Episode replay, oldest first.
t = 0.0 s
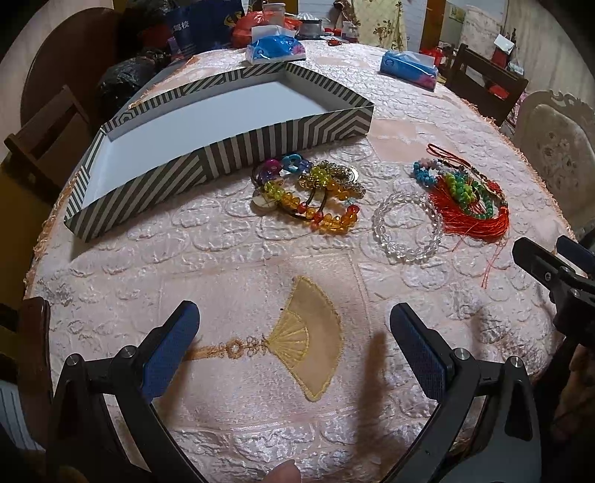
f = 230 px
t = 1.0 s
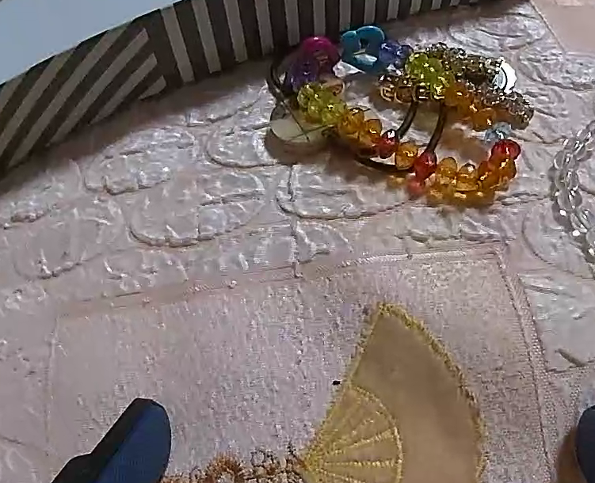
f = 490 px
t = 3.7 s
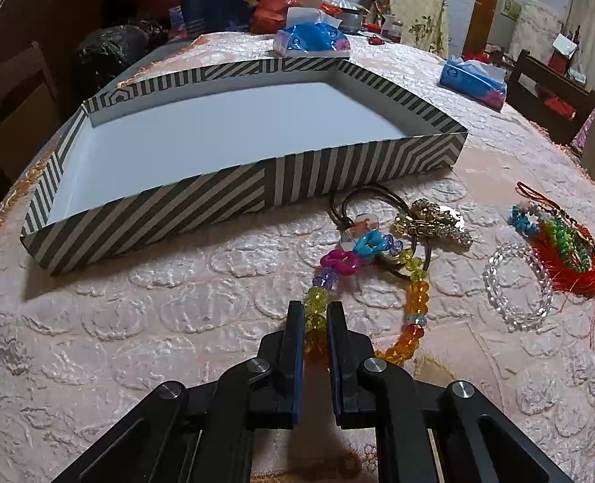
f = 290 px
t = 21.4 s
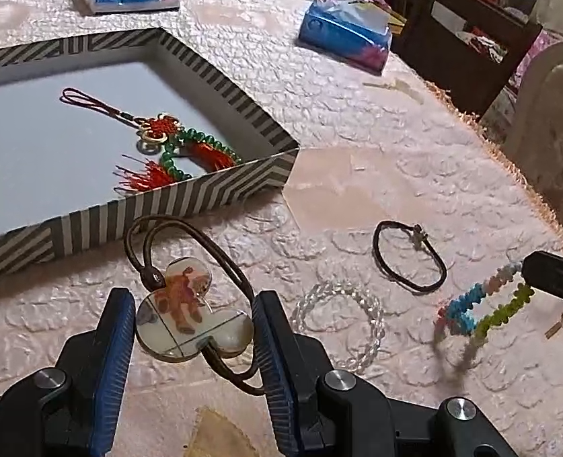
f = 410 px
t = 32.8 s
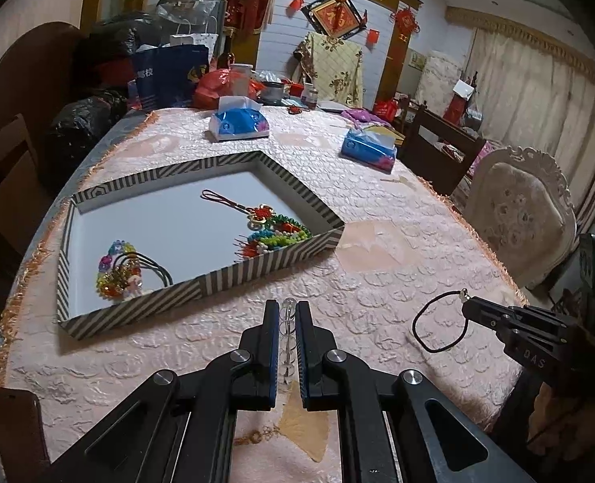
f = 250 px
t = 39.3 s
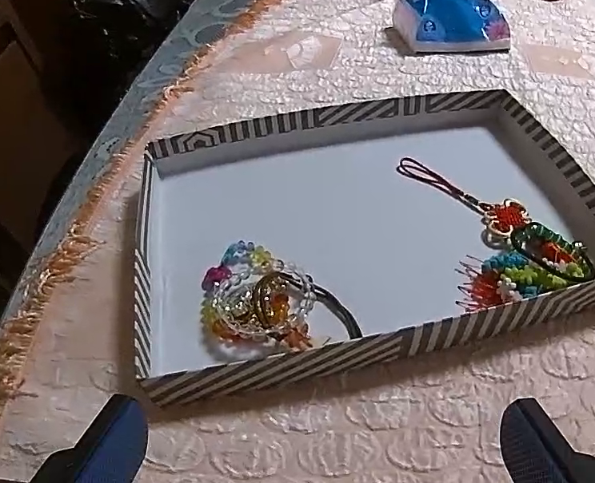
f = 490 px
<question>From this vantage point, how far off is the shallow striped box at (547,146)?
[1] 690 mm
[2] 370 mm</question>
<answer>2</answer>
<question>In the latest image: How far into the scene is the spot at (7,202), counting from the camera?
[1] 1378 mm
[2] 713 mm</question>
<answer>2</answer>
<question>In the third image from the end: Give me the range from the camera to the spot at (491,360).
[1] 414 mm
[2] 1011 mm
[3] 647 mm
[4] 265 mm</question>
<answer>4</answer>
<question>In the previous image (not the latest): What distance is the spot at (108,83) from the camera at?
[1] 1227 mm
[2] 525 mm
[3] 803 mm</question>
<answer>3</answer>
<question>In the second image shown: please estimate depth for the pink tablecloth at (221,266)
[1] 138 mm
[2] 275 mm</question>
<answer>1</answer>
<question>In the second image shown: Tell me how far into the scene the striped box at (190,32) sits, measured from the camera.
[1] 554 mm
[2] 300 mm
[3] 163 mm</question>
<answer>3</answer>
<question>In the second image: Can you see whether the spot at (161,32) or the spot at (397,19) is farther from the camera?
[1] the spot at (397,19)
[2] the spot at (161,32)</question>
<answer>1</answer>
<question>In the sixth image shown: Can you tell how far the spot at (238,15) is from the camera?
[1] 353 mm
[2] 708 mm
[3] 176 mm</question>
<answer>2</answer>
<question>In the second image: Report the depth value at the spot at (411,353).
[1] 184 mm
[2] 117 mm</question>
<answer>2</answer>
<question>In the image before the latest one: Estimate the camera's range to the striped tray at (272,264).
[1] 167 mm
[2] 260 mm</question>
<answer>2</answer>
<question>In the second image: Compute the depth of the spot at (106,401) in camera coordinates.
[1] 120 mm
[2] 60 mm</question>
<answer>1</answer>
